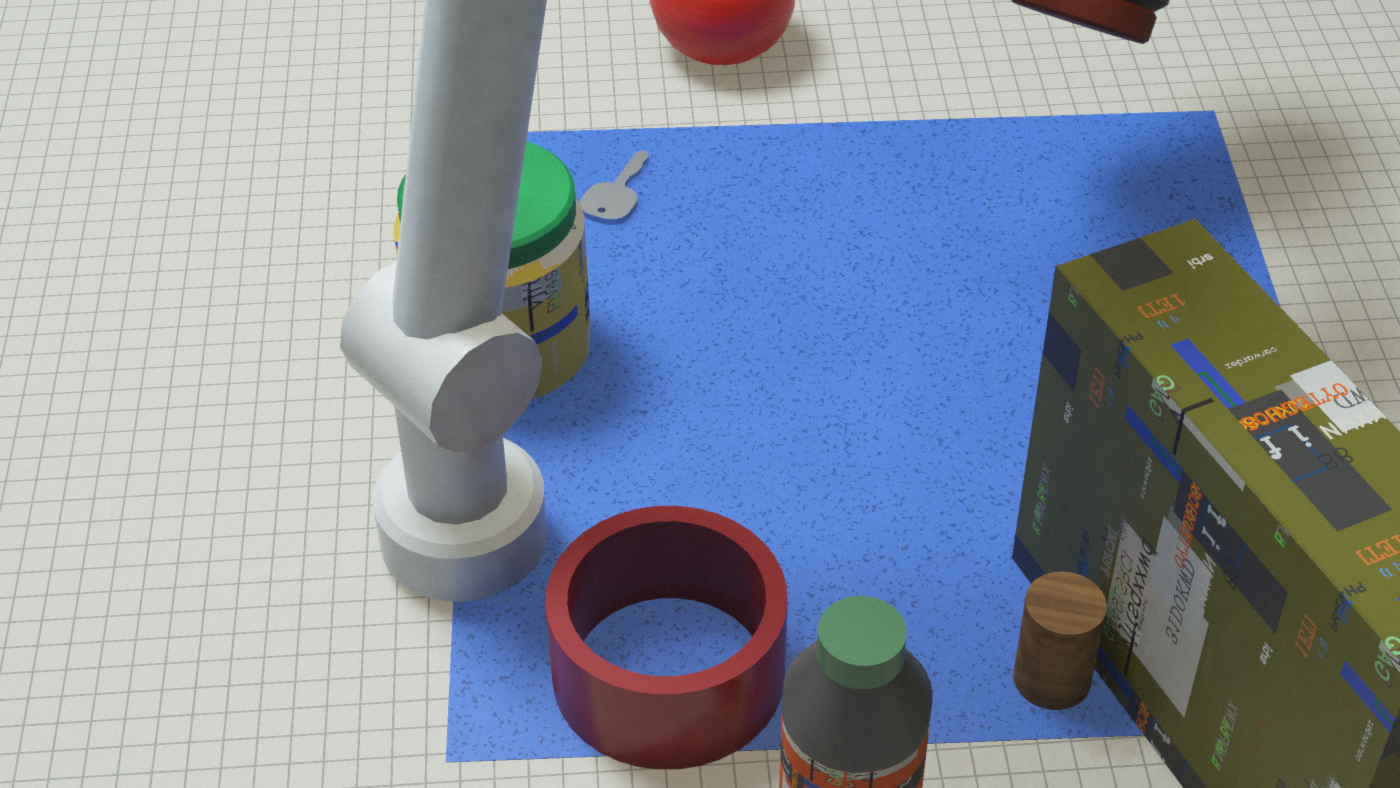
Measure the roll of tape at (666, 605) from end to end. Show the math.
Actual span ≈ 10.3 cm
Edges: (666, 506), (666, 769)
Span in pixels = 769 - 506 = 263 px
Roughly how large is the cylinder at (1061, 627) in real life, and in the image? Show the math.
Actual span ≈ 5.5 cm
Edges: (1049, 708), (1070, 572)
Span in pixels = √((1070 - 1049)² + (708 - 572)²) = 138 px
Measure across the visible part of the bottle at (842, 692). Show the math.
Actual span ≈ 5.1 cm
Edges: (783, 690), (931, 695)
Span in pixels = √((931 - 783)² + (695 - 690)²) = 148 px
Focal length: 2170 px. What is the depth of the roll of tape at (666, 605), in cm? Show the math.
Distance from the camera = focal length · actual span / span in pixels = 2170 · 10.3 / 263 = 85.0 cm
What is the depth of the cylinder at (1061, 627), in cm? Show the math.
Distance from the camera = focal length · actual span / span in pixels = 2170 · 5.5 / 138 = 86.5 cm
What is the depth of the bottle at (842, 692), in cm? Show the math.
Distance from the camera = focal length · actual span / span in pixels = 2170 · 5.1 / 148 = 74.8 cm
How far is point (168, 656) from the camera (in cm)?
86.8
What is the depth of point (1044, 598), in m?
0.825
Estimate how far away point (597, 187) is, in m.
1.064
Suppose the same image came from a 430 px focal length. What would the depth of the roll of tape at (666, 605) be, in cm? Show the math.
Distance from the camera = focal length · actual span / span in pixels = 430 · 10.3 / 263 = 16.8 cm
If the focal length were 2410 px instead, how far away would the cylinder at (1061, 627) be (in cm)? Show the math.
Distance from the camera = focal length · actual span / span in pixels = 2410 · 5.5 / 138 = 96.1 cm
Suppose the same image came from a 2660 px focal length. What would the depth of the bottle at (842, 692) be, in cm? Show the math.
Distance from the camera = focal length · actual span / span in pixels = 2660 · 5.1 / 148 = 91.7 cm
